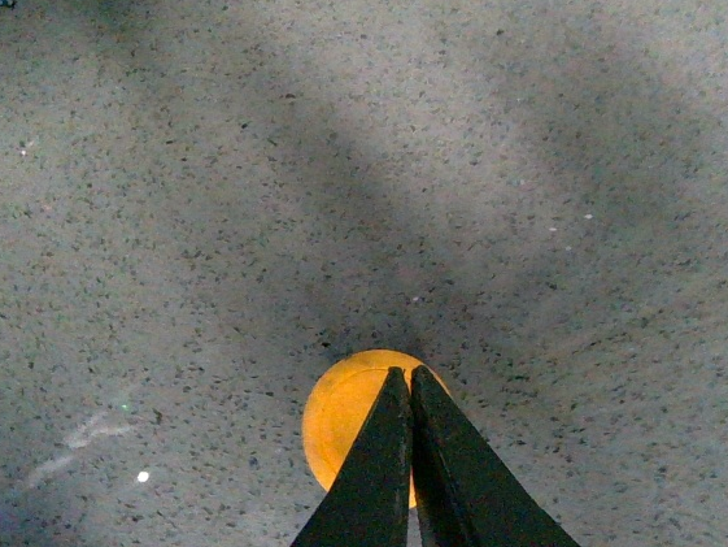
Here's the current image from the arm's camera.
What distance is there between the surface at (173, 217) and the yellow button @ (343, 428)? Roughly is fine. Say it as you would aloud. six inches
Can you tell me whether the yellow button @ (343, 428) or the surface at (210, 305) is closer to the camera? the yellow button @ (343, 428)
Determine whether the surface at (326, 30) is located at a distance greater than 4.8 inches from the camera. (yes/no) yes
Which one is less deep in the scene, the surface at (620, 99) or the surface at (218, 5)? the surface at (620, 99)
Looking at this photo, what's the depth of the surface at (264, 56)? Roughly is fine. Say it as you would aloud. ten inches
distance camera the surface at (173, 217)
Roughly is fine. Say it as you would aloud. nine inches
